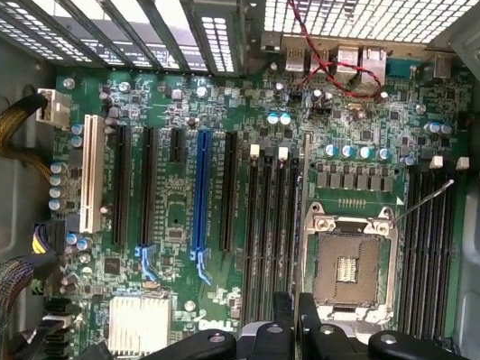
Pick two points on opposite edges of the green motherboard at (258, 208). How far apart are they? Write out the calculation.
Physical size ~ 27.6 cm
Edges: (53, 214), (408, 204)
Size in pixels = sqrt((408 - 53)**2 + (214 - 204)**2) = 355 px
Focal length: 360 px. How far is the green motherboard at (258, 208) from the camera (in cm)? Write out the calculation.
Distance from the camera = focal length * physical size / size in pixels = 360 * 27.6 / 355 = 28.0 cm
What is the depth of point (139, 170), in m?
0.273
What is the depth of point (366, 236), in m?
0.278
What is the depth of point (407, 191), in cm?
27.9
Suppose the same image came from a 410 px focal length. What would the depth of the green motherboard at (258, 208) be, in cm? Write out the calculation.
Distance from the camera = focal length * physical size / size in pixels = 410 * 27.6 / 355 = 31.9 cm
